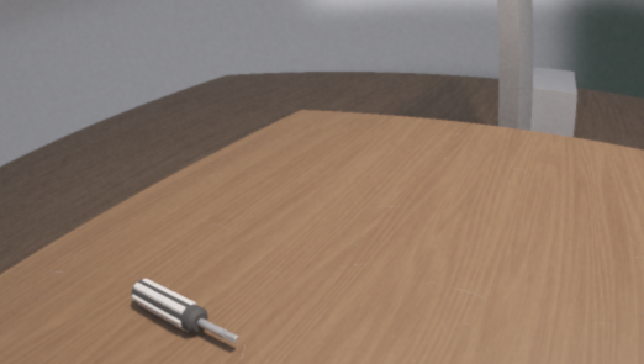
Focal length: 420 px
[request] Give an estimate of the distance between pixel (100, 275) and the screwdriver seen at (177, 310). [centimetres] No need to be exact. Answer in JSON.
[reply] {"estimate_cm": 13}
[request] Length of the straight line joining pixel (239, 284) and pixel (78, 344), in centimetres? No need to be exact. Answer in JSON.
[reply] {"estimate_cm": 14}
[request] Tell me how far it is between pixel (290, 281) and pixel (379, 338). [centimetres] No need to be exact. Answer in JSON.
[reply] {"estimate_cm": 9}
